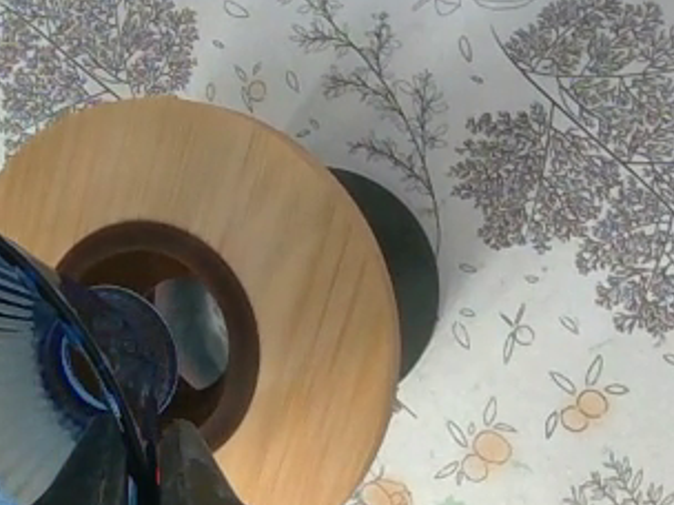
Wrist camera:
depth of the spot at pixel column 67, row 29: 15 in
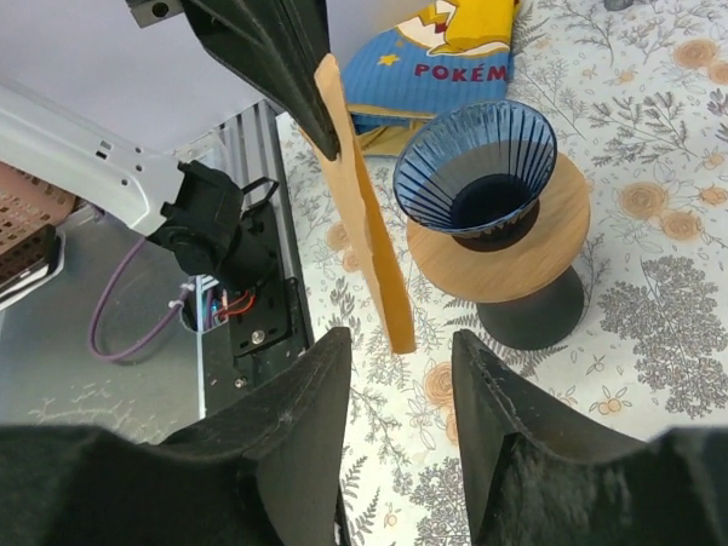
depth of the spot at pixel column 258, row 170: 28 in
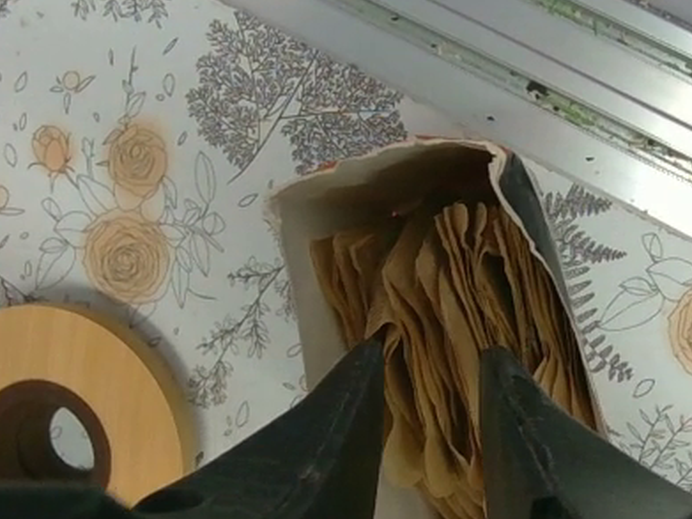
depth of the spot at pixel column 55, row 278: 13 in
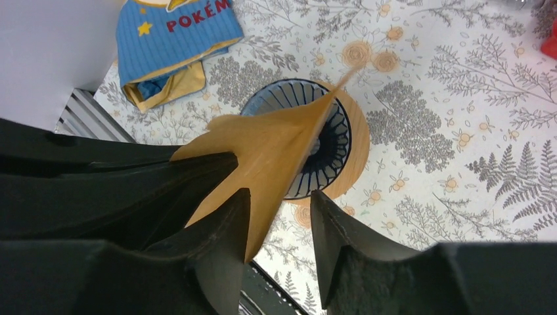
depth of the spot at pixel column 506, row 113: 13 in
